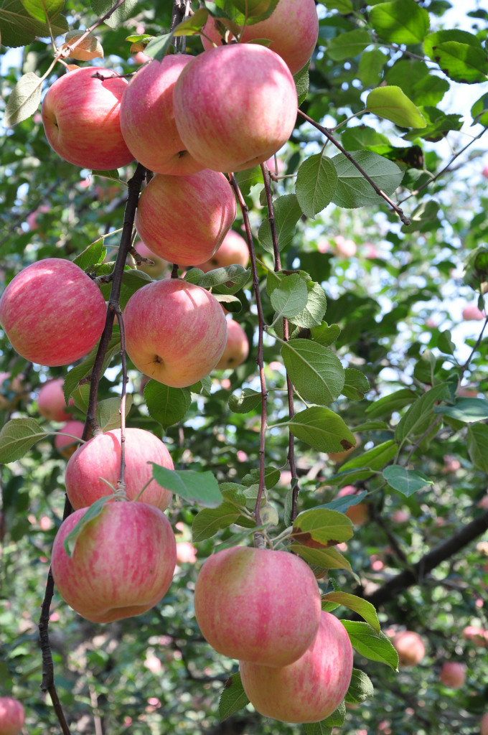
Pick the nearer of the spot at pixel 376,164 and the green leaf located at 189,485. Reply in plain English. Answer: Going with the green leaf located at 189,485.
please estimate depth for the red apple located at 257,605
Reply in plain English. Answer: About 65.8 centimeters from the camera.
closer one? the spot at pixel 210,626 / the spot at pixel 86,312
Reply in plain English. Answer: Pretty sure it's the spot at pixel 210,626.
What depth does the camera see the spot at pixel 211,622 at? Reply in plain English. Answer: Looks like 66.7 centimeters.
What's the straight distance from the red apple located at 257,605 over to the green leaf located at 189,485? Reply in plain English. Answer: Estimated: 10.3 centimeters.
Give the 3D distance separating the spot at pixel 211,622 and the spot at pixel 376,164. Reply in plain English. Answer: Estimated: 44.1 centimeters.
